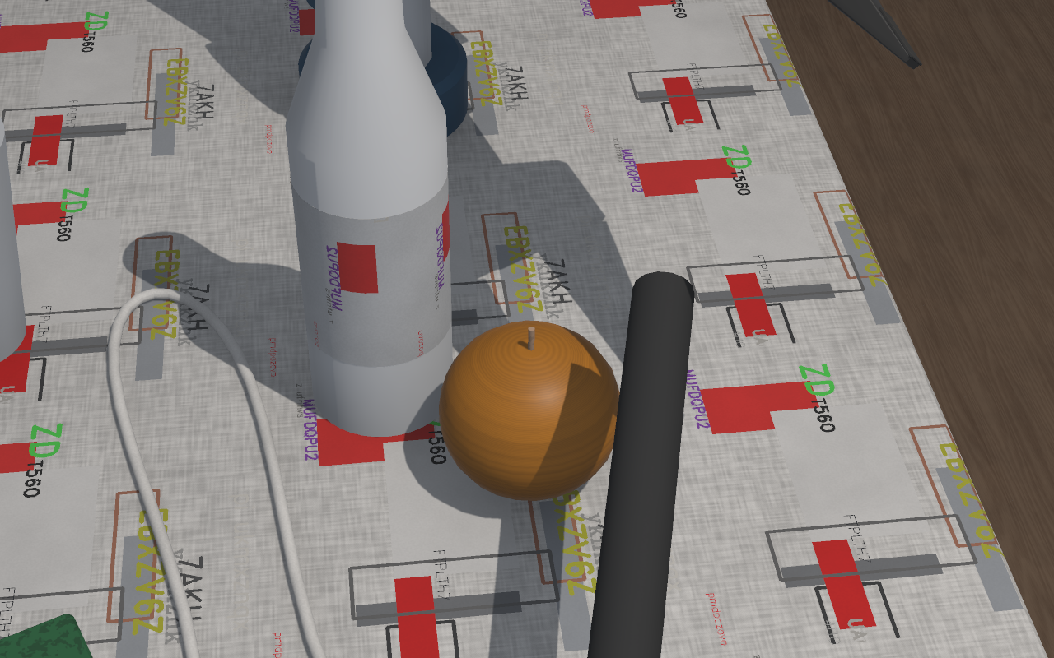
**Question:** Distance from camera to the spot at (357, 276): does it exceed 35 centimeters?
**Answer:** yes

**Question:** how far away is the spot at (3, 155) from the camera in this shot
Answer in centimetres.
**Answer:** 68.7

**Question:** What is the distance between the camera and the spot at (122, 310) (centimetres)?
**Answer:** 75.9

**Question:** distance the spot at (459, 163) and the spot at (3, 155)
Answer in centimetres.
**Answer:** 24.1

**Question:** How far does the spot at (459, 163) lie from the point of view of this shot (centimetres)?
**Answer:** 85.1

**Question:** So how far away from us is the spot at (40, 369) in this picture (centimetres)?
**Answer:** 73.7

